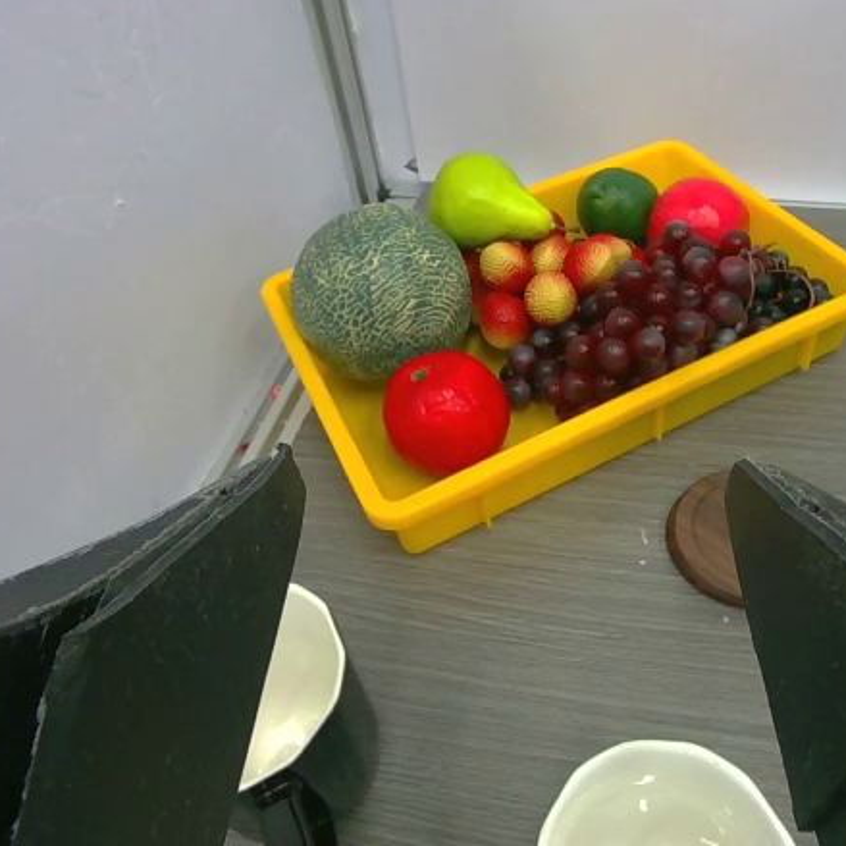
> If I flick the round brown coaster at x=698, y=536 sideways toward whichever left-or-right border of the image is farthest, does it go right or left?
Left
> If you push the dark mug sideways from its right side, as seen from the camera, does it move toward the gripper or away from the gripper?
Away from the gripper
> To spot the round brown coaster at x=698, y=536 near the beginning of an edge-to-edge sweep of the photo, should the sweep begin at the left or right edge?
Right
